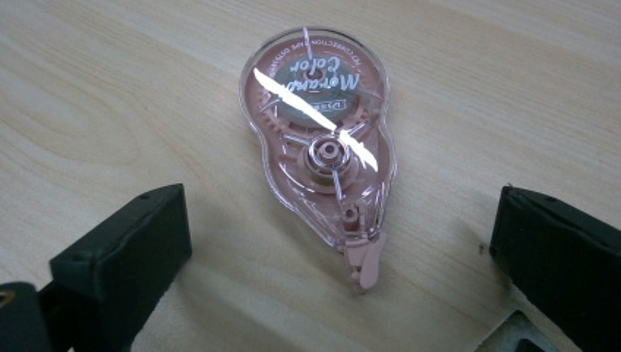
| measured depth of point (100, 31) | 13.9 cm |
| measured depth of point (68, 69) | 13.0 cm |
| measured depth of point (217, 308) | 9.3 cm |
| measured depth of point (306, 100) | 10.5 cm |
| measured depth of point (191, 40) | 13.7 cm |
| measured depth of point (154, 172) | 11.1 cm |
